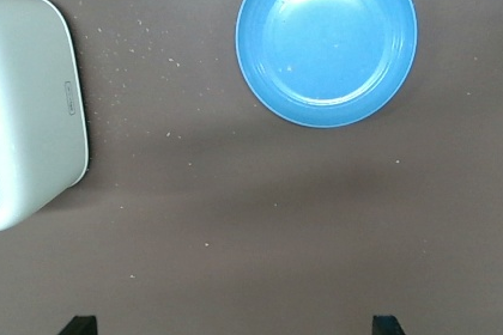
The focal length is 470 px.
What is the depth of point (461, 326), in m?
0.635
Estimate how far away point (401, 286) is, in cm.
62.0
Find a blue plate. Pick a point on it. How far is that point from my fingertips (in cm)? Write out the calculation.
Where the fingertips would meet: at (237, 325), depth: about 16.4 cm
Blue plate: at (327, 18), depth: about 51.9 cm
Forward = object depth - fingertip depth = 51.9 - 16.4 = 35.5 cm
Right of the fingertips: about 7.9 cm
Down from the fingertips: about -20.9 cm
Total distance = sqrt(forward^2 + right^2 + down^2) = sqrt(35.5^2 + 7.9^2 + (-20.9)^2) = 41.9 cm
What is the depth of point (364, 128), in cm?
56.2
